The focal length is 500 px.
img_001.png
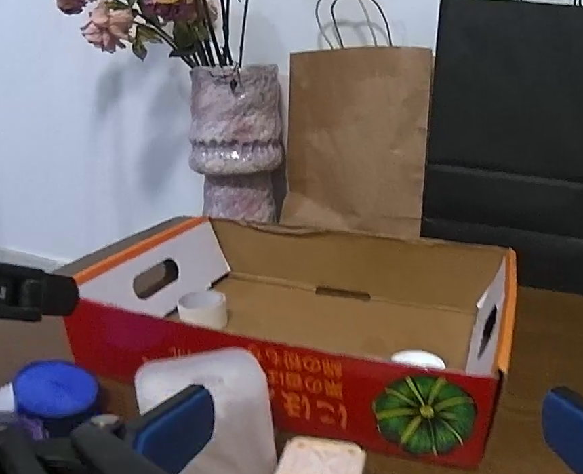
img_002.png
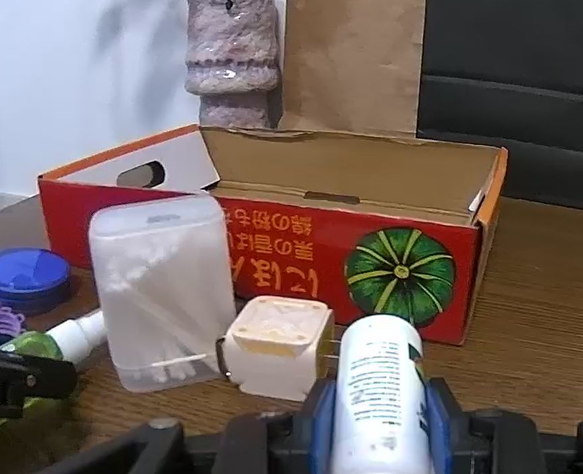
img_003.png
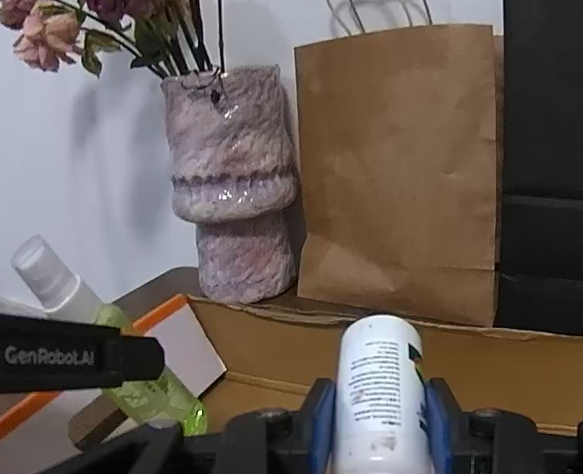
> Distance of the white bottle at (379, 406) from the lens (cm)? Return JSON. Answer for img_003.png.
{"estimate_cm": 12.1}
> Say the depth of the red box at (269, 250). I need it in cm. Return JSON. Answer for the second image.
{"estimate_cm": 28.3}
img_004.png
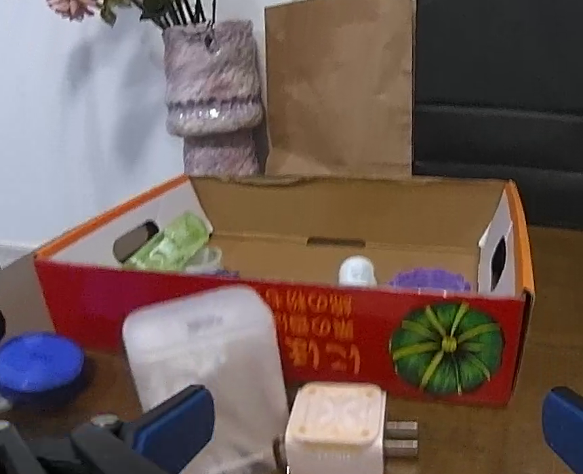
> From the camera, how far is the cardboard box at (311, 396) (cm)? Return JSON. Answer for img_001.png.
{"estimate_cm": 28.8}
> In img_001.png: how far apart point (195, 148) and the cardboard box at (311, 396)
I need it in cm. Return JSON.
{"estimate_cm": 47.1}
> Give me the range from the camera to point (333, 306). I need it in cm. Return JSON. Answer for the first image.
{"estimate_cm": 48.8}
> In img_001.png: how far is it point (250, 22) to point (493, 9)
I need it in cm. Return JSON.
{"estimate_cm": 38.4}
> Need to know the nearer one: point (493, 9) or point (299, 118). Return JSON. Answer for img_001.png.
{"estimate": "point (493, 9)"}
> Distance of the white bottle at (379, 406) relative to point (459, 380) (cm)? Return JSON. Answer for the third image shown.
{"estimate_cm": 19.5}
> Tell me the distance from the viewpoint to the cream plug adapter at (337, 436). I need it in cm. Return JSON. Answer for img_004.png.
{"estimate_cm": 20.0}
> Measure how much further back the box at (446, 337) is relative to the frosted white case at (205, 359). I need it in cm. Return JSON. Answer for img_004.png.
{"estimate_cm": 4.6}
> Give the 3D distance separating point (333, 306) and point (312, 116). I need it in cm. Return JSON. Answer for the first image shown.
{"estimate_cm": 29.5}
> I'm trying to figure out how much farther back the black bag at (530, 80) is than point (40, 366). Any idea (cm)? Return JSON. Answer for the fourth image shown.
{"estimate_cm": 18.1}
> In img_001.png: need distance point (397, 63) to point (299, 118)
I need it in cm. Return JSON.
{"estimate_cm": 16.0}
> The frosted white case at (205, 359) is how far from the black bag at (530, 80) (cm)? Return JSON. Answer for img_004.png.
{"estimate_cm": 44.6}
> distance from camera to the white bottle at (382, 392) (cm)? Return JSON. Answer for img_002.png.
{"estimate_cm": 12.6}
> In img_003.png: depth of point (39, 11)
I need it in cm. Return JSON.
{"estimate_cm": 42.5}
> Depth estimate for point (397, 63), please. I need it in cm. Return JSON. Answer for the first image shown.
{"estimate_cm": 59.2}
